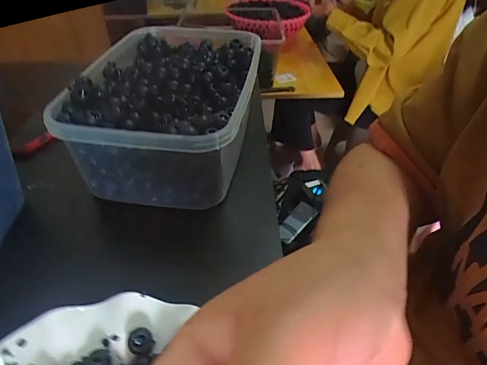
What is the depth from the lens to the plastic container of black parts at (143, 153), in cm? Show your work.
Edges: (43, 118), (248, 118)
True span parallel to the image plane: about 22.5 cm
Span in the image = 248 - 43 = 205 px
Focal length: about 360 px
Distance from the camera = focal length * true span / span in the image = 360 * 22.5 / 205 = 39.5 cm
